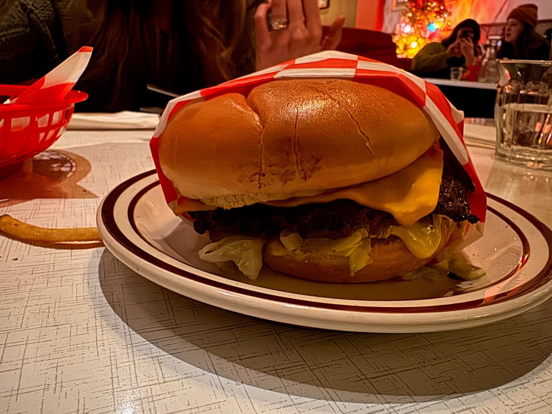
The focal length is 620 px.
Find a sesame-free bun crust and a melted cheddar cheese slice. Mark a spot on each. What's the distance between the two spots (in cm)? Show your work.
Sesame-free bun crust: at (291, 140), depth ≈ 23.3 cm
Melted cheddar cheese slice: at (392, 191), depth ≈ 25.1 cm
Offset across the image ≈ 4.5 cm
Depth offset = 25.1 − 23.3 = 1.8 cm
Total distance = √(offset across the image² + depth offset²) = √(4.5² + 1.8²) = 4.8 cm
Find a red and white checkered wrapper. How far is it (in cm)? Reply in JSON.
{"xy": [351, 73], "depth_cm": 25.7}
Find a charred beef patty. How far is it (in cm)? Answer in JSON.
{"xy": [333, 212], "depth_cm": 24.8}
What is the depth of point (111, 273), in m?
0.252
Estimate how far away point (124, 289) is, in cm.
24.0
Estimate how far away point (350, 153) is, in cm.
23.4
